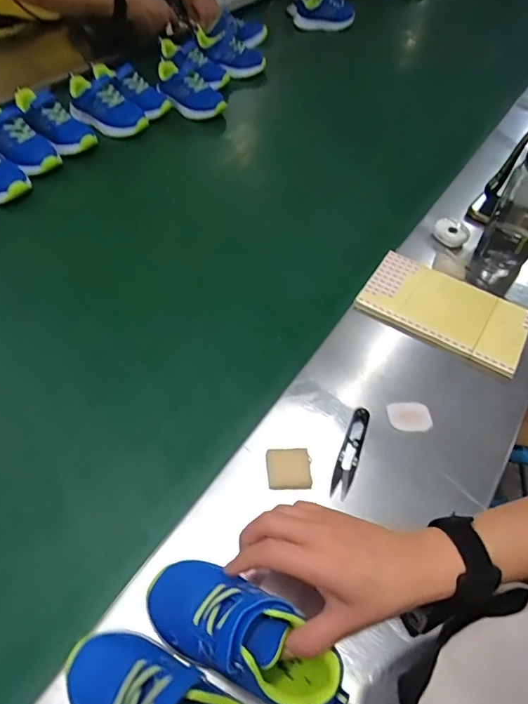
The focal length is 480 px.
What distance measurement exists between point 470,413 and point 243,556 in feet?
1.087

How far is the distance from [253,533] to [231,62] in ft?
3.416

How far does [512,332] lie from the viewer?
2.150 feet

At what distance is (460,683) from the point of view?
0.266 meters

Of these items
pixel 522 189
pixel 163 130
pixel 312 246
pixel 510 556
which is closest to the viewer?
pixel 510 556

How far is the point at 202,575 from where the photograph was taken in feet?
1.265

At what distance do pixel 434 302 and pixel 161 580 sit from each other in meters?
0.509

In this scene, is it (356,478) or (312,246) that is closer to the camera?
(356,478)

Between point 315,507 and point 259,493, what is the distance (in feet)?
0.327

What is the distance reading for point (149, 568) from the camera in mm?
427

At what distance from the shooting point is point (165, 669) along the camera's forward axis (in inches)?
13.11

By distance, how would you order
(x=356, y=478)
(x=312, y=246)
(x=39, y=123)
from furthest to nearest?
(x=312, y=246) > (x=39, y=123) > (x=356, y=478)

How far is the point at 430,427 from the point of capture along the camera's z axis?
521mm

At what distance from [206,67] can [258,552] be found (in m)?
1.021

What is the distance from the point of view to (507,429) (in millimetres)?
532

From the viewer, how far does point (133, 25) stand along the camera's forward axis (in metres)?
1.020

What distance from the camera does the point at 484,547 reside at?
0.347 meters

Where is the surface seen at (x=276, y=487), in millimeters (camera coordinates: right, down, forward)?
(13, 136, 475)

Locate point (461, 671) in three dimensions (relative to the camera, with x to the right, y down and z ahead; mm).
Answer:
(115, 185, 273)

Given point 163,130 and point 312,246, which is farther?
point 312,246

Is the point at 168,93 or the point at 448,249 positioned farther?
the point at 168,93

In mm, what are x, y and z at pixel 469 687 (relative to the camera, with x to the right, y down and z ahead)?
(113, 185, 260)

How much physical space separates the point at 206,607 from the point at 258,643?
0.048 m
